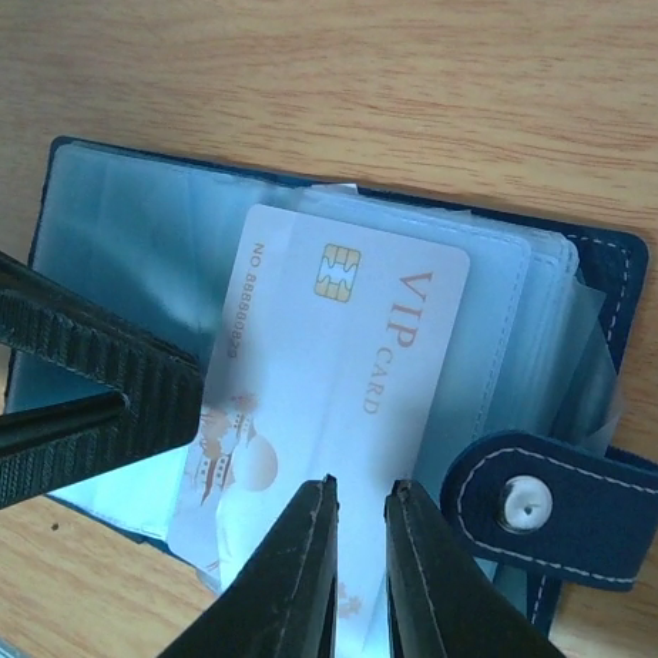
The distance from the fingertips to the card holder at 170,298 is 3.0 in.
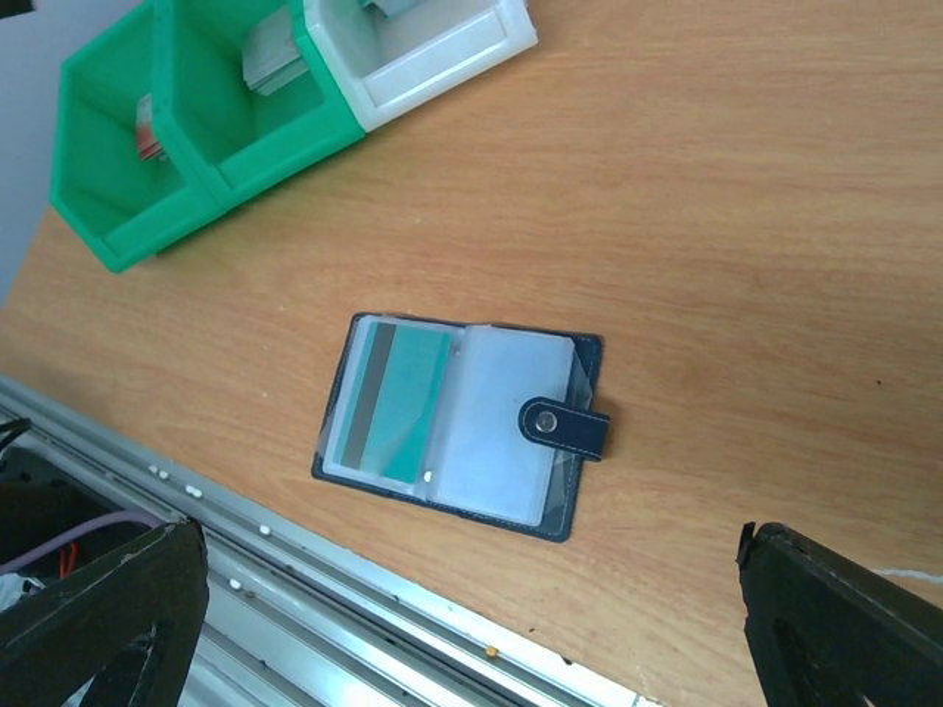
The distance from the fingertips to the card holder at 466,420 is 8.3 in.
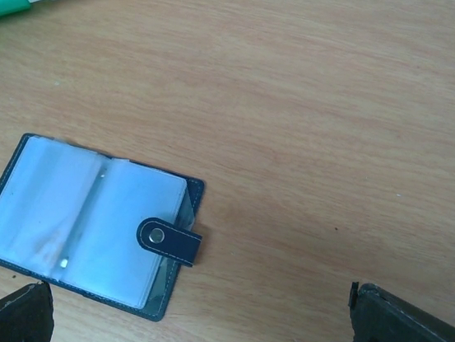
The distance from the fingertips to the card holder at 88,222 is 6.3 in.
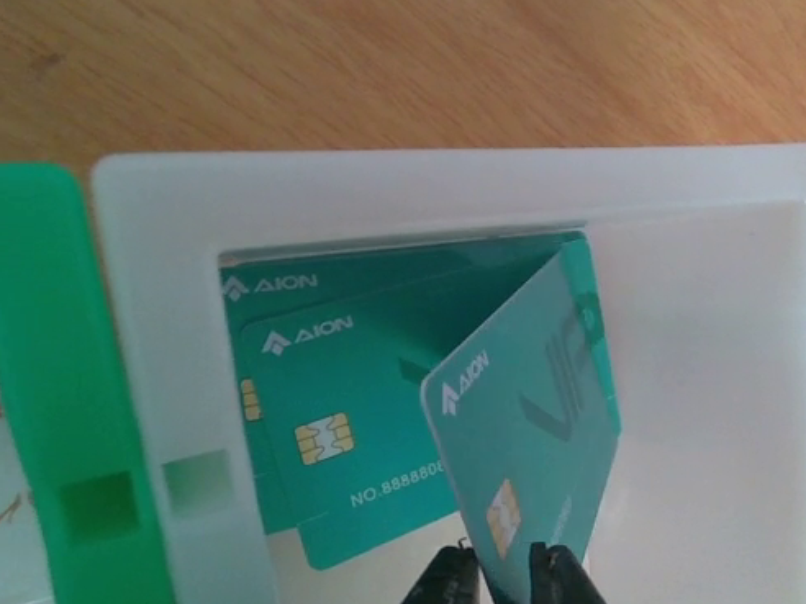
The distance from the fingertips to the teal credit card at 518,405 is 1.3 in.
